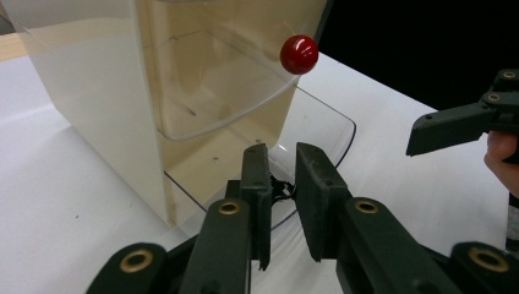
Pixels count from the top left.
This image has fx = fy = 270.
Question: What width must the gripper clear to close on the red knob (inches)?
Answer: 0.6

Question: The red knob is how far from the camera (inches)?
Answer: 4.5

